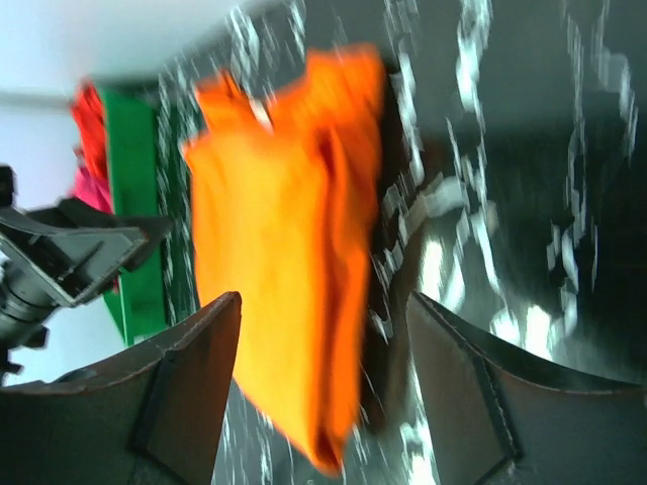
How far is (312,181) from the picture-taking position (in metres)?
0.182

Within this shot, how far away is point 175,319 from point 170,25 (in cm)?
39.2

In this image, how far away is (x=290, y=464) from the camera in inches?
12.97

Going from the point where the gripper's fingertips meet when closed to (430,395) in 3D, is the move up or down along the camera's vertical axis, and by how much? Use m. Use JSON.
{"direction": "down", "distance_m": 0.025}

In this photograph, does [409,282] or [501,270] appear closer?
[501,270]

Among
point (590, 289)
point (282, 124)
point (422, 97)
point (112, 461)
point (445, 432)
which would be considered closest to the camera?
point (112, 461)

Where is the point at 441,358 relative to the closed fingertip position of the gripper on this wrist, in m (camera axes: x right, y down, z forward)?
(0.032, 0.011, -0.043)

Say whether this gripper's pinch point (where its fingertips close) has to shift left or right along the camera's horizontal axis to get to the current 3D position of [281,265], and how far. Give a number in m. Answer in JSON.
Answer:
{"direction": "left", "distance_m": 0.023}

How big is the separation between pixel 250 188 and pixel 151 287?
43.6 centimetres

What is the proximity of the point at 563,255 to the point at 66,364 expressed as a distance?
904 mm

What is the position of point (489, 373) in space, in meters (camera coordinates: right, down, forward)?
(0.031, 0.024, 0.076)

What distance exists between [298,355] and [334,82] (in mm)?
141

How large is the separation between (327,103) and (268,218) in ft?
0.218

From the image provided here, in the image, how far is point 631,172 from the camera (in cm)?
11.8

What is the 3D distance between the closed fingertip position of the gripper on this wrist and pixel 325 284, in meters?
0.044

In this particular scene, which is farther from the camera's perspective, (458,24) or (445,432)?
(458,24)

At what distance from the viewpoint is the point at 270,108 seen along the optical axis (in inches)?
10.31

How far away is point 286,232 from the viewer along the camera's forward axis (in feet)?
0.660

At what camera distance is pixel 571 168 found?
13.1 centimetres

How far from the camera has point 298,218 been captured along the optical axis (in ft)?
0.630

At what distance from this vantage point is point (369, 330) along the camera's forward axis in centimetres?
22.6

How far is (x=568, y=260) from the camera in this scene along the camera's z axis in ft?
0.446

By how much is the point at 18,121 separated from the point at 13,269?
1.493 ft

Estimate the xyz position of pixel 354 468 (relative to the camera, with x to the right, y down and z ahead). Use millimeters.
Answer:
(17, 144, 255)

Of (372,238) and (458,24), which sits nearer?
(458,24)

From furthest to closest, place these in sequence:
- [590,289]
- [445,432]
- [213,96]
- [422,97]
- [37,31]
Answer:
[37,31]
[213,96]
[422,97]
[590,289]
[445,432]

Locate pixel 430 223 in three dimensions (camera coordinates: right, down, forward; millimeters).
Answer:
(47, -11, 182)
